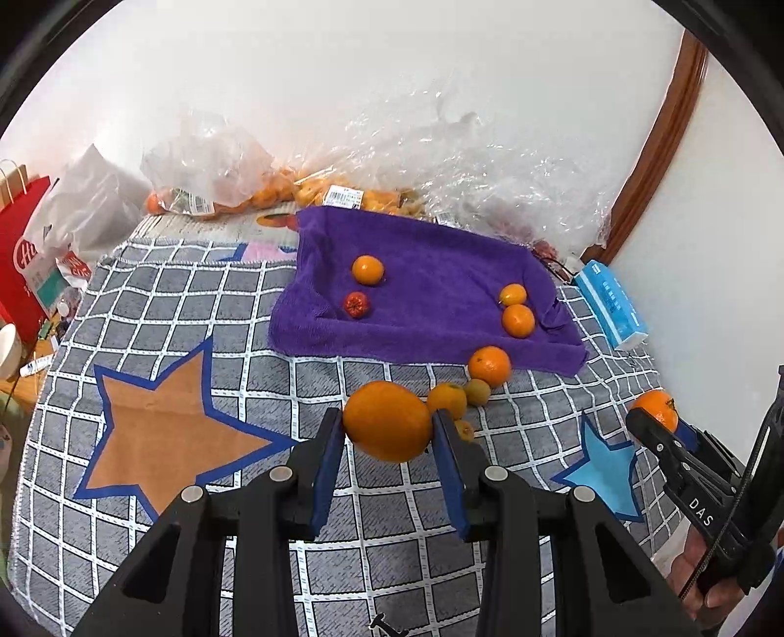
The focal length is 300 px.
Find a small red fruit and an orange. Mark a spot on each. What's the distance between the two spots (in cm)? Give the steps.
Small red fruit: at (357, 304), depth: about 28.4 cm
Orange: at (385, 419), depth: about 10.9 cm
Offset in the image plane: about 6.9 cm
Depth offset = 28.4 - 10.9 = 17.5 cm
Total distance = sqrt(offset in the image plane^2 + depth offset^2) = sqrt(6.9^2 + 17.5^2) = 18.8 cm
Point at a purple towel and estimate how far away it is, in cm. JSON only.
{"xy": [436, 310], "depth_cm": 33.5}
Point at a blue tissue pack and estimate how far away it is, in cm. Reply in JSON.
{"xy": [624, 328], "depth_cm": 37.1}
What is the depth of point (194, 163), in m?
0.229
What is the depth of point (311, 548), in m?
0.159
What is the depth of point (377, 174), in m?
0.404
